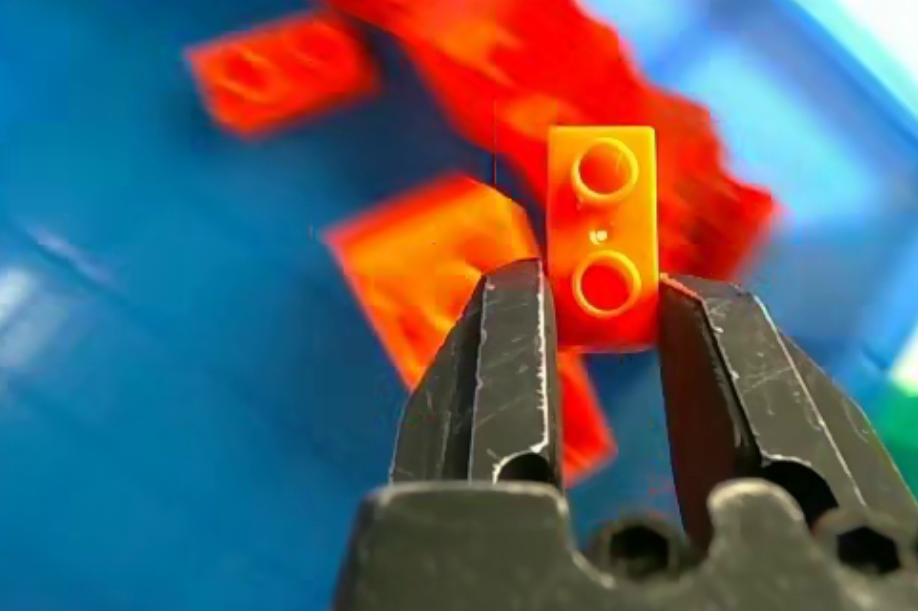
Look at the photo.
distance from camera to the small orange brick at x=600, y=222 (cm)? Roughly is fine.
Approximately 11 cm.
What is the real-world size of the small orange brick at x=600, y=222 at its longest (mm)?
around 33 mm
